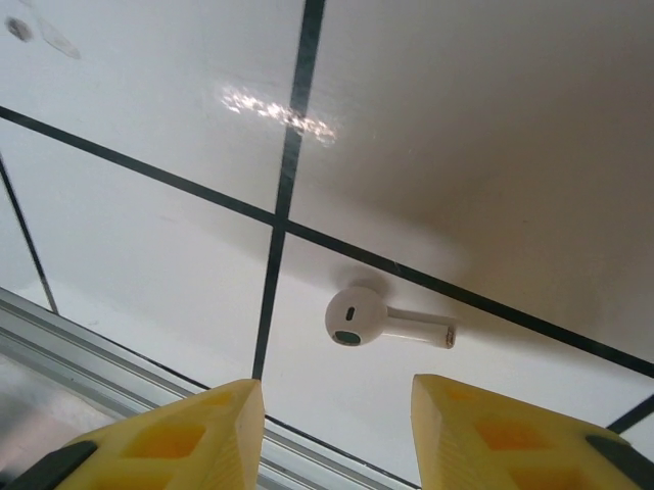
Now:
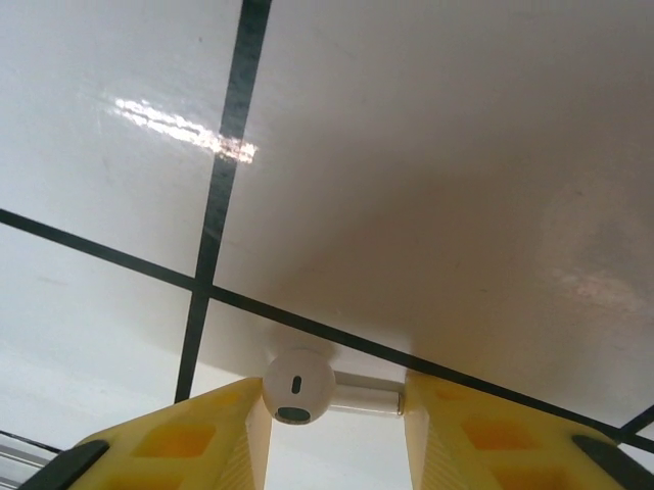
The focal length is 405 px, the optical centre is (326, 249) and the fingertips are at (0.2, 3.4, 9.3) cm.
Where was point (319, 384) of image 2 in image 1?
[370, 315]
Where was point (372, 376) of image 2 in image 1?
[425, 307]
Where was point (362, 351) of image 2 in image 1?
[416, 283]
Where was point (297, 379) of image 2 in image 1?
[351, 309]
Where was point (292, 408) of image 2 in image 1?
[346, 332]
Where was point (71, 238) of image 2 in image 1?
[182, 181]
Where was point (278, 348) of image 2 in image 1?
[343, 279]
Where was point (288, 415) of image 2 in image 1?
[343, 338]
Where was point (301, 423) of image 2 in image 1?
[353, 345]
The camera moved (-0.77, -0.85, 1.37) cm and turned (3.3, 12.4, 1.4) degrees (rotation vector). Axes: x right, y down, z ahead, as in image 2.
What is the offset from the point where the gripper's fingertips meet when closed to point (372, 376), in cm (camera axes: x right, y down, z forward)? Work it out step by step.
Match in image 1: (425, 307)
Lens distortion: small
Corrected for the turn = (425, 307) rotated by (-3.3, -12.4, -1.4) degrees = (338, 328)
Parallax in y = 328 - 376 = -48 px
Pixels from centre = 328 - 249 = 79 px
Depth = (focal length · move down - pixels from centre · move ahead) / parallax = (405 · (-0.85) - 79 · 1.37) / (-48) = (-344.25 - 108.23) / (-48) = -452.48 / (-48) = 9.4 cm
Right of the camera = (x - centre x) · depth / focal length = (372 - 326) · 9.4 / 405 = 1.1 cm
Down from the camera = (y - centre y) · depth / focal length = (376 - 249) · 9.4 / 405 = 2.9 cm
From the fingertips = (right, down, depth) - fingertips = (1.1, 2.9, 9.4) - (0.2, 3.4, 9.3) = (0.9, -0.5, 0.1) cm
Between the fingers? yes
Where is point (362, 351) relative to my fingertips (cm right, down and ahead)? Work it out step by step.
Match in image 1: (416, 283)
Lens distortion: small
Corrected for the turn = (416, 283) rotated by (-3.3, -12.4, -1.4) degrees = (328, 304)
Parallax in y = 304 - 351 = -47 px
Pixels from centre = 304 - 249 = 55 px
Depth = (focal length · move down - pixels from centre · move ahead) / parallax = (405 · (-0.85) - 55 · 1.37) / (-47) = (-344.25 - 75.35) / (-47) = -419.6 / (-47) = 8.9 cm
Right of the camera = (x - centre x) · depth / focal length = (362 - 326) · 8.9 / 405 = 0.8 cm
Down from the camera = (y - centre y) · depth / focal length = (351 - 249) · 8.9 / 405 = 2.2 cm
From the fingertips = (right, down, depth) - fingertips = (0.8, 2.2, 8.9) - (0.2, 3.4, 9.3) = (0.6, -1.2, -0.4) cm
Between the fingers? maybe
